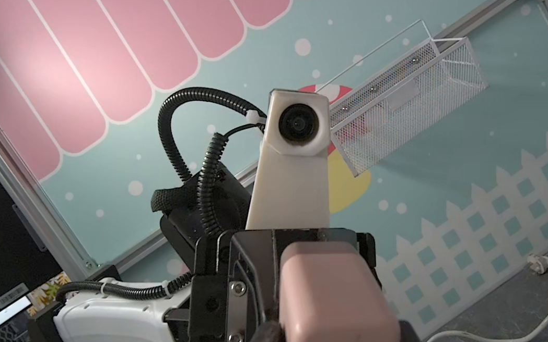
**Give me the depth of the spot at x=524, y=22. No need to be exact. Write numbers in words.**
fifty-nine centimetres

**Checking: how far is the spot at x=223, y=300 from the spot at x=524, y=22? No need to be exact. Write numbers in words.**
seventy-two centimetres

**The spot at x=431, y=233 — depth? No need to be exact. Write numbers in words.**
sixty-seven centimetres

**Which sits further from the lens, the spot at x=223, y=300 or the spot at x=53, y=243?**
the spot at x=53, y=243

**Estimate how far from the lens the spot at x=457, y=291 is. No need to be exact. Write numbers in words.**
sixty-seven centimetres

